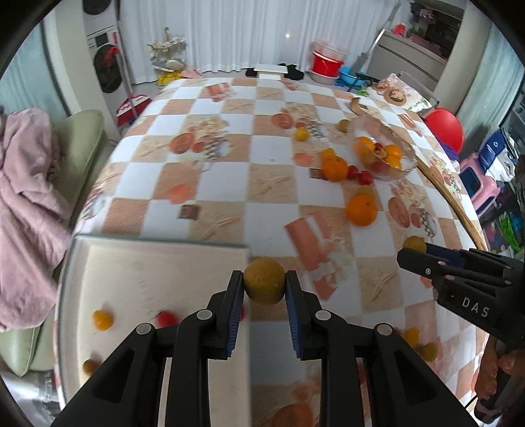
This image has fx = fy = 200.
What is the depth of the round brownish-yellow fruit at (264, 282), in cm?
11.7
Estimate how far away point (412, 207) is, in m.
0.260
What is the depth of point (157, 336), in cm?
6.3
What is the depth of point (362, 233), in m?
0.230
